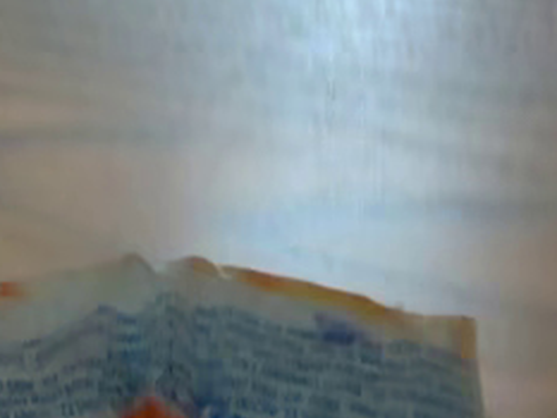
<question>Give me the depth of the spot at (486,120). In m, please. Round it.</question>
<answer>0.18</answer>
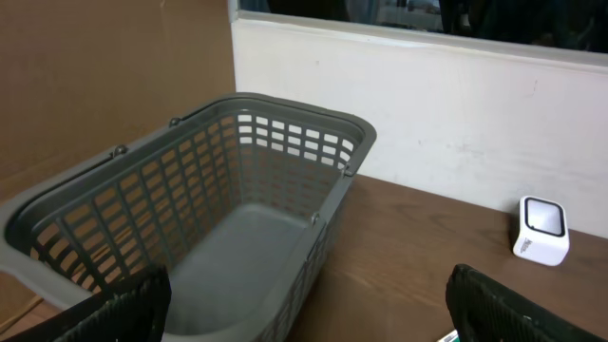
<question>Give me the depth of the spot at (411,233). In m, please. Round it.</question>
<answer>0.69</answer>
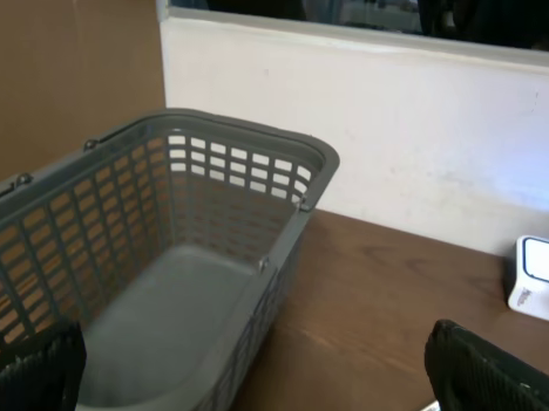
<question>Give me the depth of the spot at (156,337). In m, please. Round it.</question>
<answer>0.54</answer>
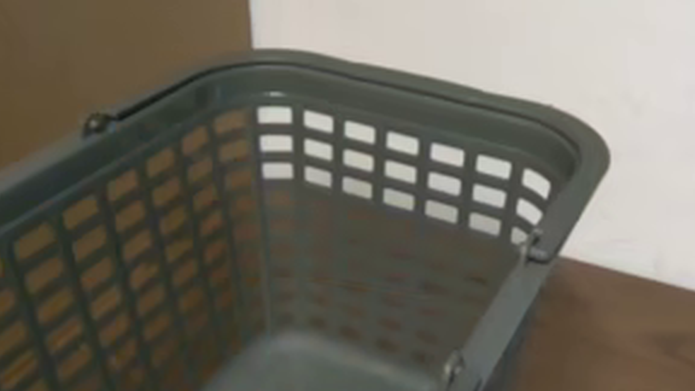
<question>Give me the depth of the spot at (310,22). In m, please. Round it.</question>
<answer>0.89</answer>
